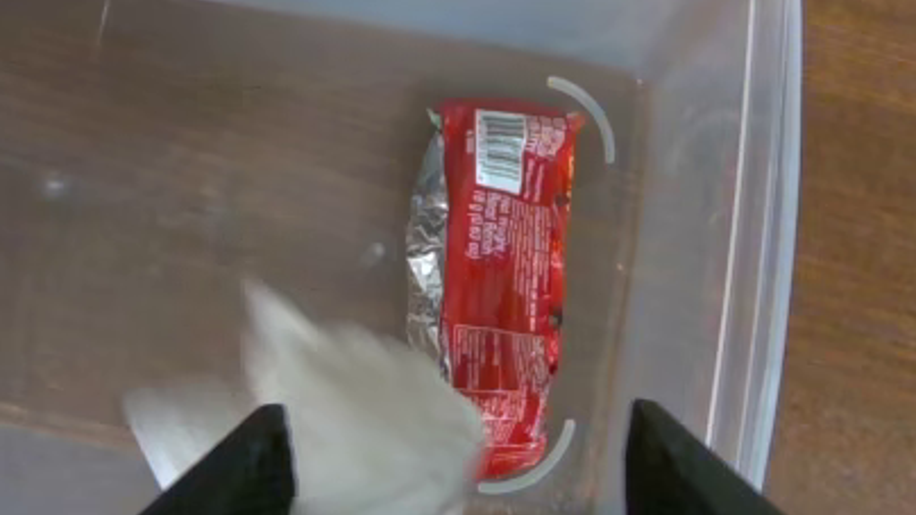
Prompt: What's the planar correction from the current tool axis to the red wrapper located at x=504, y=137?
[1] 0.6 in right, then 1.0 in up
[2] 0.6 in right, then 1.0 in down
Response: [2] 0.6 in right, then 1.0 in down

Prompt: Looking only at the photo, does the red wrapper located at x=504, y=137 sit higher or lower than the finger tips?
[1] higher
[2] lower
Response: [1] higher

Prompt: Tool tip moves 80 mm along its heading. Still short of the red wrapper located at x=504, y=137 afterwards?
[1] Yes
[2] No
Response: [1] Yes

